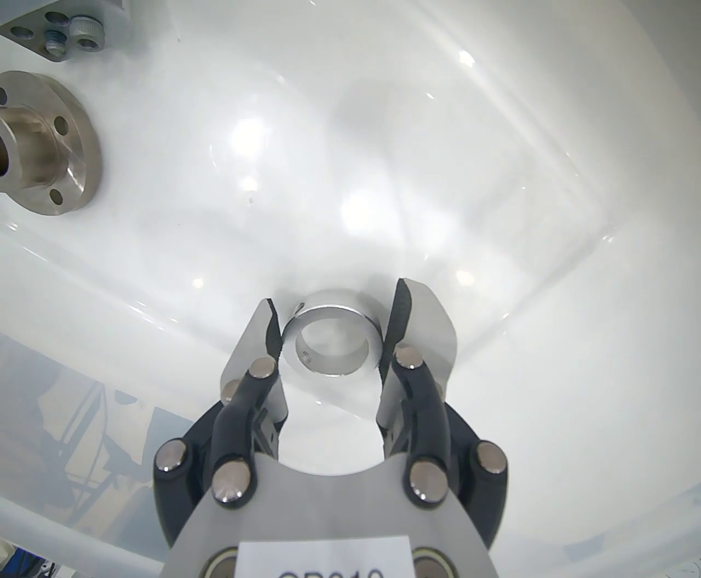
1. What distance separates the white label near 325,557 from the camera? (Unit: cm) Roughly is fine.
about 5 centimetres
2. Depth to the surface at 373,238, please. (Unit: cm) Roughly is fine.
about 12 centimetres
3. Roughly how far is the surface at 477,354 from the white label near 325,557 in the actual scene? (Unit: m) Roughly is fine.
about 0.13 metres
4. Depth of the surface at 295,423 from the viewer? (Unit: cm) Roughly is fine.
about 18 centimetres
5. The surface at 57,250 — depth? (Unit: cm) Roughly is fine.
about 13 centimetres
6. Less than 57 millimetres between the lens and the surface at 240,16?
no
